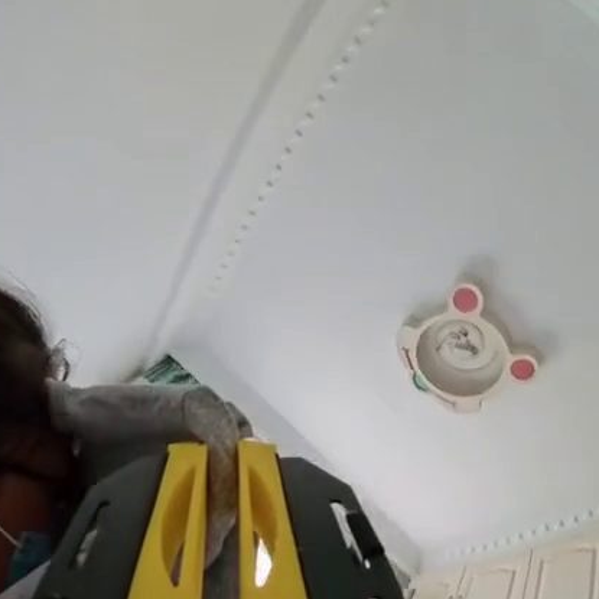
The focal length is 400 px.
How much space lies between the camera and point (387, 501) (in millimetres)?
2986

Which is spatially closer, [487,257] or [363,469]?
[487,257]

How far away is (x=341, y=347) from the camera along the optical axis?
2.685m

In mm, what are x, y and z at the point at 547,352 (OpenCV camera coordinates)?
(1442, 203, 2146)

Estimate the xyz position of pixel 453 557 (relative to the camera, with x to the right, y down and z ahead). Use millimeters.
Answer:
(1400, 2029, 2794)

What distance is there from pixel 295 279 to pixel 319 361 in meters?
0.595

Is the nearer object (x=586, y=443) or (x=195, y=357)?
(x=586, y=443)

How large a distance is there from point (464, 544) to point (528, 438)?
1.216 metres

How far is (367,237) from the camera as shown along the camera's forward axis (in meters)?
2.376

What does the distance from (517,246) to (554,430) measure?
116.1 cm

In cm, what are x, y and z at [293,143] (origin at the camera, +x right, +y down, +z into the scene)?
(-1.4, -90.7, 234.9)

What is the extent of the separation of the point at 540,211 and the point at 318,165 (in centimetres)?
119.8

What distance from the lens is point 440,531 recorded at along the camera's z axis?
9.347 feet

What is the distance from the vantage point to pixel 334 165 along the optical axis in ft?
7.569

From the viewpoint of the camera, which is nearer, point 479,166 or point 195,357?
point 479,166

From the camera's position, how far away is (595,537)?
199.2 cm

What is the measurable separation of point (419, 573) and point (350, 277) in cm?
260.2

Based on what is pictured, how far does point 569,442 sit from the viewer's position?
7.186ft

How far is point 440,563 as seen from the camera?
2.837m

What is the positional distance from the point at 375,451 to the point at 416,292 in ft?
4.134

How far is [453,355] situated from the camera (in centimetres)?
244.7
